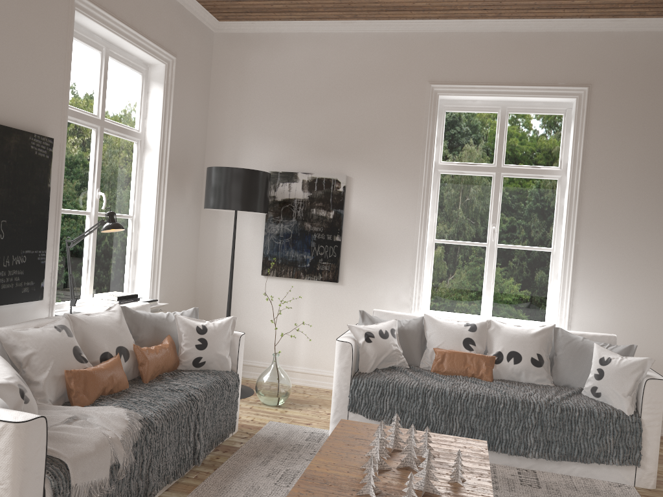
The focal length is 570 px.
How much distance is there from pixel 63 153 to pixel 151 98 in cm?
129

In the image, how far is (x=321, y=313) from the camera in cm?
490

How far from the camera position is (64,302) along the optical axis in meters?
3.75

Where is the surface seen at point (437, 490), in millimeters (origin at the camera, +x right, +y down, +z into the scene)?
(425, 973, 2304)

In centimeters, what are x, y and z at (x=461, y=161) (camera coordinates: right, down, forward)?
(109, -73, 484)

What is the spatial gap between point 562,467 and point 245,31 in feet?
13.7

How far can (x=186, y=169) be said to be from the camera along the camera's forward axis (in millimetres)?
4808

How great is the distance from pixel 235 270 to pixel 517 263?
241 cm

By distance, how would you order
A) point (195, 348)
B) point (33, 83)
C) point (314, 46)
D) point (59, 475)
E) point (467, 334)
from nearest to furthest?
1. point (59, 475)
2. point (33, 83)
3. point (195, 348)
4. point (467, 334)
5. point (314, 46)

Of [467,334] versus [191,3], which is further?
[191,3]

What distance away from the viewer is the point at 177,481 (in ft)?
9.54

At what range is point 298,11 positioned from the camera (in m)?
4.65

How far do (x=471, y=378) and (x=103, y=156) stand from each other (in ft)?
9.67

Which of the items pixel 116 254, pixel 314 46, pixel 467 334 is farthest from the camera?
pixel 314 46

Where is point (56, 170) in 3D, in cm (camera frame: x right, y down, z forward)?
(-158, -45, 330)

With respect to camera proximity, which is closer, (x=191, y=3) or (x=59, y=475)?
(x=59, y=475)

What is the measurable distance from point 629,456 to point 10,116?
3846 millimetres

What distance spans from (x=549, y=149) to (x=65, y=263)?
12.3 ft

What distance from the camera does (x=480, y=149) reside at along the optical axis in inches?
189

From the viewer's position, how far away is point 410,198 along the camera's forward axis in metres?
4.73

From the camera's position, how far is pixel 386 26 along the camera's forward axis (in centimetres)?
473

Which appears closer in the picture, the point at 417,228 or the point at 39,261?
the point at 39,261

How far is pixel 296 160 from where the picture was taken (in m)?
4.94
